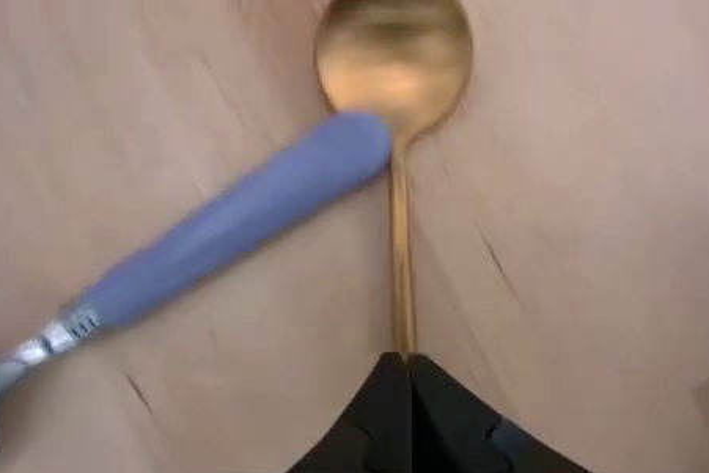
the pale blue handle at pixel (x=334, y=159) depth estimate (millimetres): 131
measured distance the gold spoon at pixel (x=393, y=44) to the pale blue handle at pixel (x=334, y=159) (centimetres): 4
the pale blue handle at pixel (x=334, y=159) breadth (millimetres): 16
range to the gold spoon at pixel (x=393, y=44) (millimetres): 134
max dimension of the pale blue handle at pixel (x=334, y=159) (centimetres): 9
